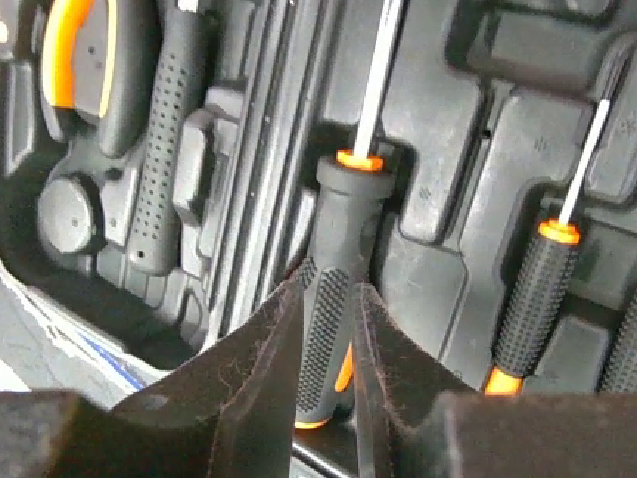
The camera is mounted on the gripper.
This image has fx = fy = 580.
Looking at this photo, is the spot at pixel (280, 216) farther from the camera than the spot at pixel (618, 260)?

yes

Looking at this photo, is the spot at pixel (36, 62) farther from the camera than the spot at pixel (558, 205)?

yes

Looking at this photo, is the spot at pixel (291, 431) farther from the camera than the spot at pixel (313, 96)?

no

